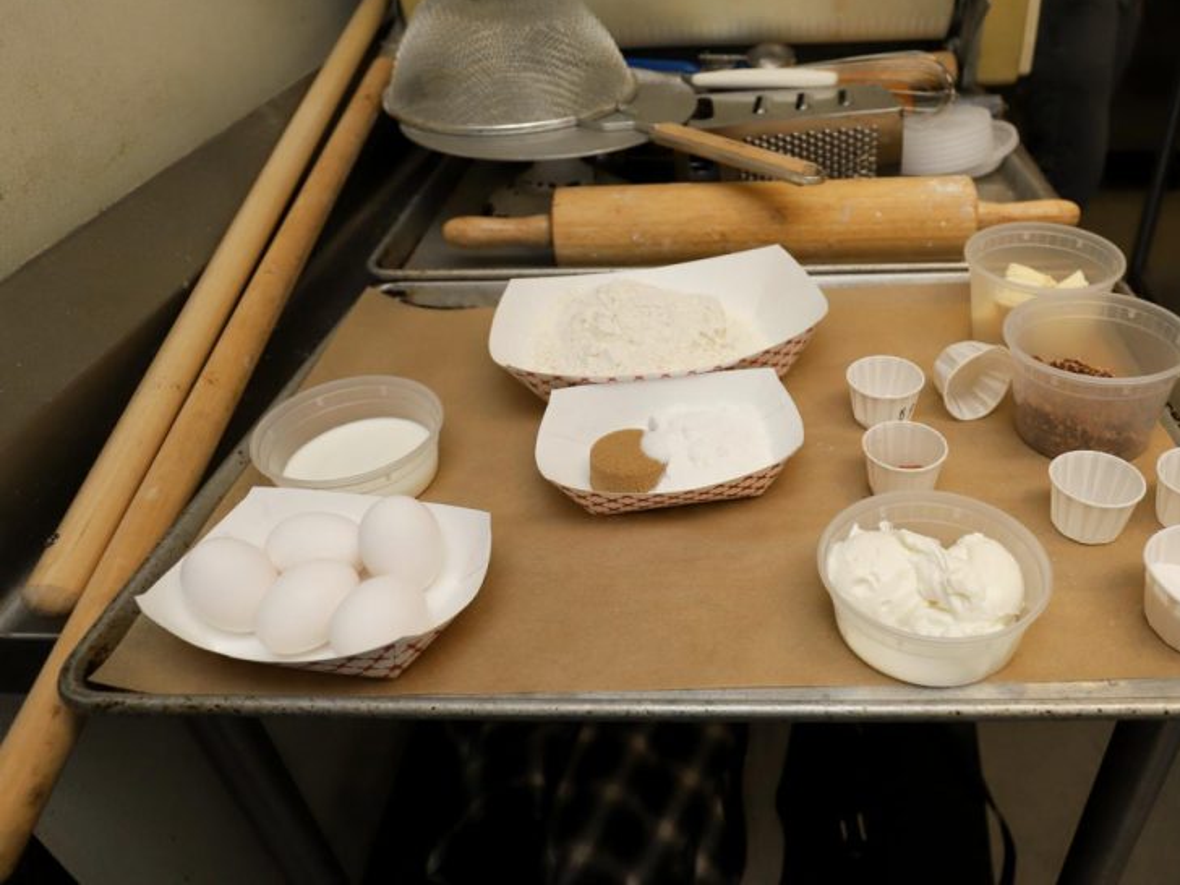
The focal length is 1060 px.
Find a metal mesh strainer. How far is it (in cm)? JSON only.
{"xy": [540, 81], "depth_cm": 85.8}
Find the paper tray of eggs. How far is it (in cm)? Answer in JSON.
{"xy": [324, 581], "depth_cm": 52.4}
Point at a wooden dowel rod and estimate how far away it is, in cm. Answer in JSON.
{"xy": [195, 324], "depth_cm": 68.8}
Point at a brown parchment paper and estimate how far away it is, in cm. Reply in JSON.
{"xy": [705, 558], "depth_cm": 58.3}
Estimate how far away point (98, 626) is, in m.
0.542
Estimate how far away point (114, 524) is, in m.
0.590
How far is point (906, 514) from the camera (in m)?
0.579
